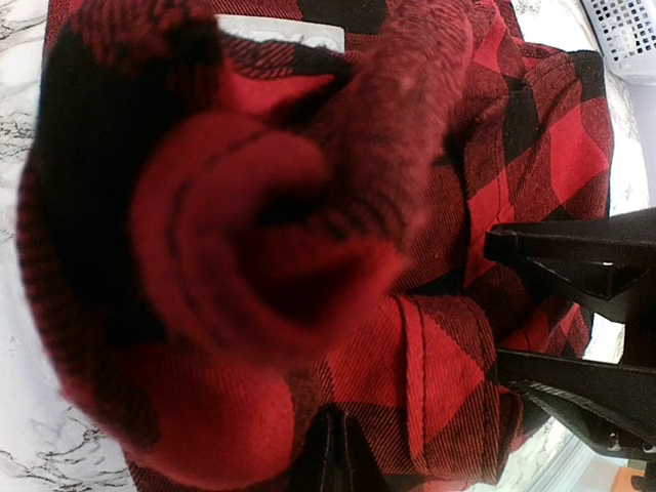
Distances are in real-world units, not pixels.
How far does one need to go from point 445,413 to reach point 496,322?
0.205ft

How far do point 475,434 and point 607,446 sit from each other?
6.2 centimetres

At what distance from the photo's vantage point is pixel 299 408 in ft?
0.263

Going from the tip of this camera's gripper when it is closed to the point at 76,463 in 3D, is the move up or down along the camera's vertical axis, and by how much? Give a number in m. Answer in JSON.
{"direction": "down", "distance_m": 0.018}

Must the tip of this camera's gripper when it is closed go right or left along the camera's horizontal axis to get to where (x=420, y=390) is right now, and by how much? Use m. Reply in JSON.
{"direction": "right", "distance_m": 0.021}

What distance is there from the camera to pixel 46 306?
5.6 centimetres

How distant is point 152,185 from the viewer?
2.67 inches

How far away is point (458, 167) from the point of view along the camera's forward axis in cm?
10.3

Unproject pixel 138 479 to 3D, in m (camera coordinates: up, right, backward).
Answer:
(-0.068, -0.059, -0.077)

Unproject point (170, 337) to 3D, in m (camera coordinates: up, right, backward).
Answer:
(-0.019, -0.037, -0.070)

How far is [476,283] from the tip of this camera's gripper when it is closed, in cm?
7.7

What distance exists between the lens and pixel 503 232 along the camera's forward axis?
107 millimetres

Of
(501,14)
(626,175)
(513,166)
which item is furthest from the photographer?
(626,175)

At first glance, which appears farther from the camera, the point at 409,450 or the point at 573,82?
the point at 573,82

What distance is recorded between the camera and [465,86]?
0.343 feet

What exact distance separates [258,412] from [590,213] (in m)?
0.168

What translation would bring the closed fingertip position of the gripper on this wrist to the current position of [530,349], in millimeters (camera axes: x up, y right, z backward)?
(13, 81, -33)

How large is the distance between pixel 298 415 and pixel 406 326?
3.5 cm

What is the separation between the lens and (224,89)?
0.078 metres

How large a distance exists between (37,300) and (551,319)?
18.0 centimetres

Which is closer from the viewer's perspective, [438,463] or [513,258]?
[438,463]

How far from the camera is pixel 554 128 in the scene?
5.08 inches

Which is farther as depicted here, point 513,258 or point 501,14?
point 501,14

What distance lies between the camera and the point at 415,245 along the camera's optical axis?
0.102m

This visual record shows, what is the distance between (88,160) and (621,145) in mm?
540

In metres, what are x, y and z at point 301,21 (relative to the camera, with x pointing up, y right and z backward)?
(0.075, -0.010, -0.094)

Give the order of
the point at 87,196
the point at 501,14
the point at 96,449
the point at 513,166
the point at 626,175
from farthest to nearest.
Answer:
the point at 626,175
the point at 501,14
the point at 513,166
the point at 96,449
the point at 87,196
